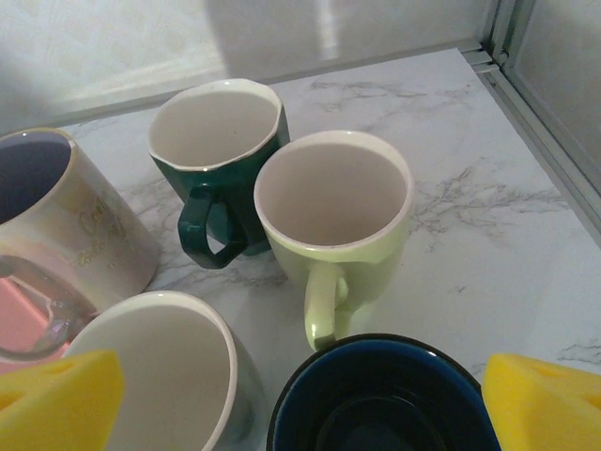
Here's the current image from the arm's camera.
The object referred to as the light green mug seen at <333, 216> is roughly 10.3 cm long.
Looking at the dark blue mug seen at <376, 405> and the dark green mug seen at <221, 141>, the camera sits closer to the dark blue mug.
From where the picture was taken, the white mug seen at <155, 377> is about 19.9 cm away.
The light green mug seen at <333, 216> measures 7.2 cm across.
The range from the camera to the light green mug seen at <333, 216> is 24.9 cm.
